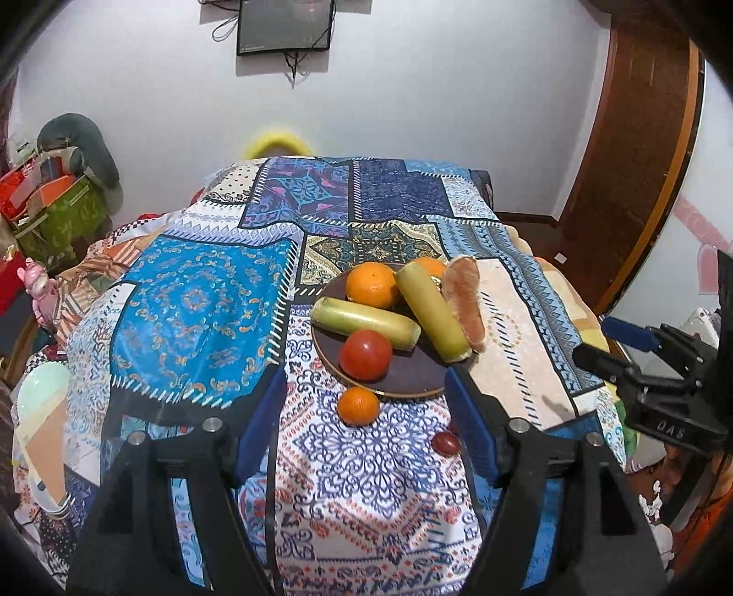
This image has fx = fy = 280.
the red tomato near (365, 356) width: 1.7 inches
the patchwork quilt-the red tomato near (365, 356) closer to camera: the patchwork quilt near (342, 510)
depth of the dark round plate: 11.0 inches
